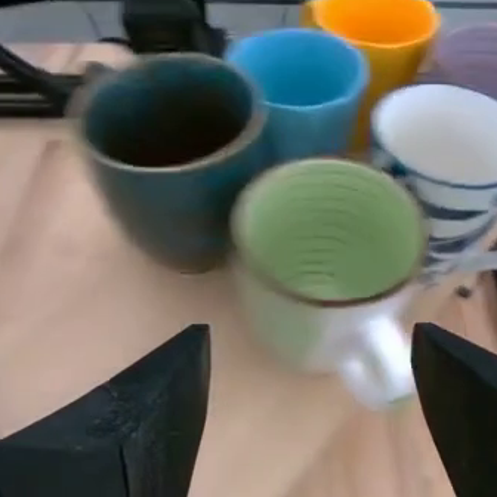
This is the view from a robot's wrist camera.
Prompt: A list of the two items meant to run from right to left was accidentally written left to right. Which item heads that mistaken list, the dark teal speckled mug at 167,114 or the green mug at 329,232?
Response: The dark teal speckled mug.

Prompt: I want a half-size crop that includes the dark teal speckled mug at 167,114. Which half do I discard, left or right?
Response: Right.

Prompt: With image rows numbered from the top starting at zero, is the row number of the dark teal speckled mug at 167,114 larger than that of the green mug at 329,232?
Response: No.

